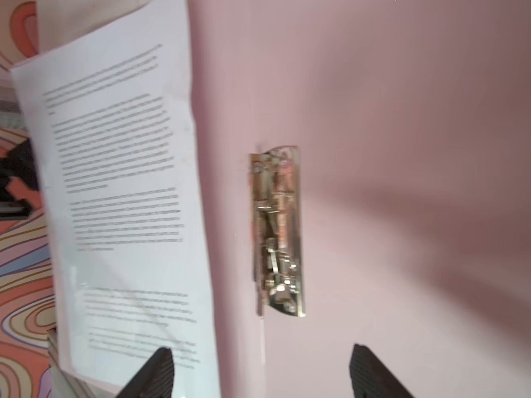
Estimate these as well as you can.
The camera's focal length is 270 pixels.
Ignoring sideways offset, the metal clip at (273, 173) is ahead of the fingertips along the gripper's pointing direction by 97 millimeters.
Aligning the TCP with the metal clip at (273, 173) requires a shift to the right.
To face the metal clip at (273, 173) head-on, the arm should shift in its camera frame up.
